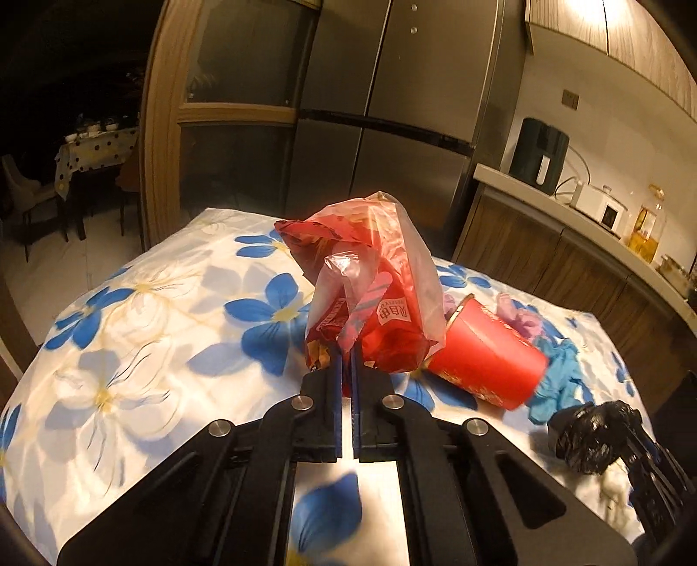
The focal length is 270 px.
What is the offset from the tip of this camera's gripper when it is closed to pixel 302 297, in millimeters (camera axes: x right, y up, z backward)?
(-40, 24, -112)

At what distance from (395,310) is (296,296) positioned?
5.50 inches

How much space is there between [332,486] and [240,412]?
6.7 cm

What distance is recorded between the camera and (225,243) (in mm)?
294

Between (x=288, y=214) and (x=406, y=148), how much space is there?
62.0cm

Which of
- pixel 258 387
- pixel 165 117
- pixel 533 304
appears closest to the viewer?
pixel 258 387

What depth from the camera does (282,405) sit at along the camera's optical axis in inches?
2.96

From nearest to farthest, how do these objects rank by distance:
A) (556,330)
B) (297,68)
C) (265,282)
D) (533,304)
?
(265,282)
(556,330)
(533,304)
(297,68)

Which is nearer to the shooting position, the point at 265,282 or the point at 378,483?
the point at 378,483

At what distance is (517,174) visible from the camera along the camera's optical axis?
0.888 metres

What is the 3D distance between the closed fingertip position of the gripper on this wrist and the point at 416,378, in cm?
8.9

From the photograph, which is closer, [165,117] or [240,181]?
[165,117]

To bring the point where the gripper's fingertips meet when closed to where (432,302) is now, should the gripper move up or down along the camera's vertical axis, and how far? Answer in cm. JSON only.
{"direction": "up", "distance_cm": 2.6}

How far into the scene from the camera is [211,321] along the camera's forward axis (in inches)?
7.34

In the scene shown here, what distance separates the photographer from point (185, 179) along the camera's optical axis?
807mm

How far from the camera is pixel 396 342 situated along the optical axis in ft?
0.397

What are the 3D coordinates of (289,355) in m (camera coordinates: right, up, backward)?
(-0.040, -0.050, -0.182)

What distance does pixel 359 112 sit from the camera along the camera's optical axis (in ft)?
2.531

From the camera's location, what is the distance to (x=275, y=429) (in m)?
0.064

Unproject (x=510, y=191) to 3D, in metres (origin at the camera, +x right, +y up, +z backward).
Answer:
(0.503, 0.288, -0.680)

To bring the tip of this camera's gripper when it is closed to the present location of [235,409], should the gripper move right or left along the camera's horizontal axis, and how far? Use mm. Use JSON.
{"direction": "left", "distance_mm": 64}

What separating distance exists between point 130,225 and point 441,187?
83.21 inches

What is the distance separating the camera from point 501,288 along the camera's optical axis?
0.359 m

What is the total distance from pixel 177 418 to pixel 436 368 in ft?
0.564

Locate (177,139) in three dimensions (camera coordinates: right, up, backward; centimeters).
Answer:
(-57.1, 49.0, -67.8)

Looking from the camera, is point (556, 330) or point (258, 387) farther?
point (556, 330)

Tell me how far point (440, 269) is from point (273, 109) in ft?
3.199
